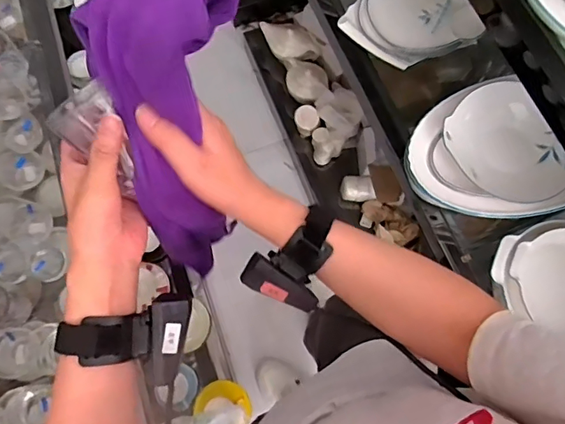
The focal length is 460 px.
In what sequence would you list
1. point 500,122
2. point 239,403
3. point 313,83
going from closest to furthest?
point 500,122 < point 239,403 < point 313,83

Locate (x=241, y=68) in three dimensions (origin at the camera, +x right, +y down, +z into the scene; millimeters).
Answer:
(-145, -507, 1604)

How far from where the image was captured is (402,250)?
0.39m

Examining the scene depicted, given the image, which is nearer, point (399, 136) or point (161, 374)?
point (161, 374)

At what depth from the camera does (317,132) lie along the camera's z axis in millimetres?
1374

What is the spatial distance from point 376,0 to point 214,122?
2.451 feet

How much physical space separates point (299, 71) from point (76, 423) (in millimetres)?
1216

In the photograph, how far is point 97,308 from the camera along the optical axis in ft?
1.19

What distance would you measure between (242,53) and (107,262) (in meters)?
1.37

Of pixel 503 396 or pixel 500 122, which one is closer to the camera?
pixel 503 396

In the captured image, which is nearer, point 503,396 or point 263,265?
point 503,396

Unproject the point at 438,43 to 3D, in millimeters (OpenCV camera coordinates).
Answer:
(329, -355, 939)

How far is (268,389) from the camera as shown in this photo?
4.360 ft

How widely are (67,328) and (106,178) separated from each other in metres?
0.12

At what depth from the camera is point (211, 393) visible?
1.21 metres

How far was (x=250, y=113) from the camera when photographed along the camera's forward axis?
1.60 metres

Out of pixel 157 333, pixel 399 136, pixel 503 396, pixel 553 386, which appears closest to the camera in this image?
pixel 553 386

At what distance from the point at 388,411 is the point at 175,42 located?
1.052ft

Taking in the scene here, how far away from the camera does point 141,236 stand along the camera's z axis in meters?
0.40

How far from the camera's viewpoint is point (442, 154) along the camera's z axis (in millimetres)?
791

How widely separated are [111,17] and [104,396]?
0.897 feet

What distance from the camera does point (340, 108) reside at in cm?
136.4

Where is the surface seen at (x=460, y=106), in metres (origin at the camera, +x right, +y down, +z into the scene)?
(0.304, -0.181, 0.764)
